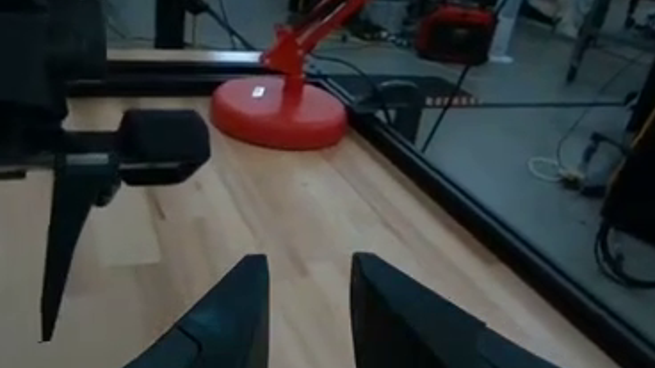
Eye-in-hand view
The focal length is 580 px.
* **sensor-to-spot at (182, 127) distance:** 10.2 inches
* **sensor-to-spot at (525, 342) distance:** 14.9 inches
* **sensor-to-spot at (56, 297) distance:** 9.4 inches
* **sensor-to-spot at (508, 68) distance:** 168.3 inches
